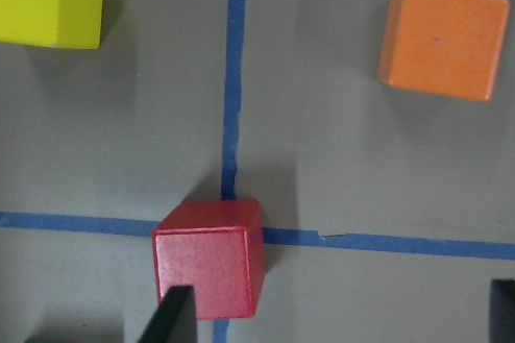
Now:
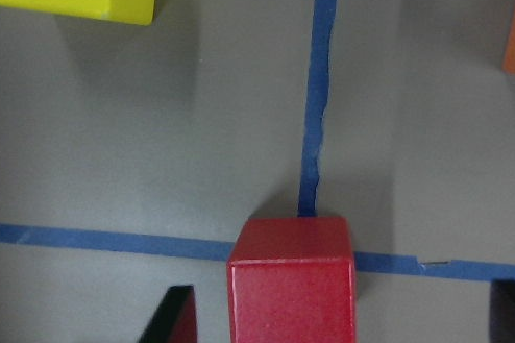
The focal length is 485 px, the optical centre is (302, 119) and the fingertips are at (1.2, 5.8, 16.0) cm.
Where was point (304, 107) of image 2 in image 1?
[223, 112]
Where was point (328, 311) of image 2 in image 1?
[231, 270]
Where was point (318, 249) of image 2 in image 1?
[224, 220]
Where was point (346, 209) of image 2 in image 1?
[260, 193]
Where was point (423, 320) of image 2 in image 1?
[326, 283]
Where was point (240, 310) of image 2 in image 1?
[162, 270]
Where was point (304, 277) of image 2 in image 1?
[211, 242]
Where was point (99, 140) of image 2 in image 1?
[60, 141]
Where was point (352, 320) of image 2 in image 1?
[251, 278]
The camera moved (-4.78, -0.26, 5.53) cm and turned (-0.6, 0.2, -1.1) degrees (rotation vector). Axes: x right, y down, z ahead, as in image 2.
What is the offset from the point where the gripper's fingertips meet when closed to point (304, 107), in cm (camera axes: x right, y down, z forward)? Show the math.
In image 1: (223, 112)
Lens distortion: small
Without the rotation = (223, 112) rotated by (0.6, -0.2, 1.1) degrees = (221, 105)
Disparity in x = 221 - 304 = -83 px
Pixels from centre = 221 - 302 = -81 px
Depth = (focal length × move right - pixels from centre × move ahead) / disparity = (485 × (-4.78) - (-81) × 5.53) / (-83) = (-2318.3 - (-447.93)) / (-83) = -1870.37 / (-83) = 22.5 cm
Right of the camera = (x - centre x) × depth / focal length = (304 - 302) × 22.5 / 485 = 0.1 cm
Down from the camera = (y - centre y) × depth / focal length = (107 - 119) × 22.5 / 485 = -0.6 cm
From the fingertips = (right, down, depth) - fingertips = (0.1, -0.6, 22.5) - (1.2, 5.8, 16.0) = (-1.1, -6.4, 6.5) cm
Is that point where the fingertips would close? no
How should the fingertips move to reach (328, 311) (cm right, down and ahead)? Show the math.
In image 1: (231, 270)
Lens distortion: small
Without the rotation = (231, 270) rotated by (0.6, -0.2, 1.1) degrees = (227, 263)
Disparity in x = 227 - 328 = -101 px
Pixels from centre = 227 - 302 = -75 px
Depth = (focal length × move right - pixels from centre × move ahead) / disparity = (485 × (-4.78) - (-75) × 5.53) / (-101) = (-2318.3 - (-414.75)) / (-101) = -1903.55 / (-101) = 18.8 cm
Right of the camera = (x - centre x) × depth / focal length = (328 - 302) × 18.8 / 485 = 1.0 cm
Down from the camera = (y - centre y) × depth / focal length = (311 - 119) × 18.8 / 485 = 7.4 cm
From the fingertips = (right, down, depth) - fingertips = (1.0, 7.4, 18.8) - (1.2, 5.8, 16.0) = (-0.2, 1.6, 2.8) cm
Is that point where the fingertips would close? no
